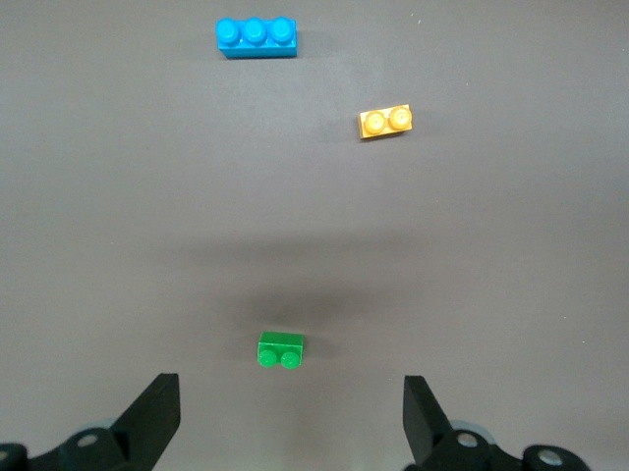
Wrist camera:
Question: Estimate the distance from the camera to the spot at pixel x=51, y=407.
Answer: roughly 595 mm

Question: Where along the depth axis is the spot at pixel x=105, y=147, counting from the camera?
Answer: roughly 508 mm

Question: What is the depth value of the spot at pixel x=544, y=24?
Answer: roughly 487 mm

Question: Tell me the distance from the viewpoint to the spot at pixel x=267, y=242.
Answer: roughly 541 mm

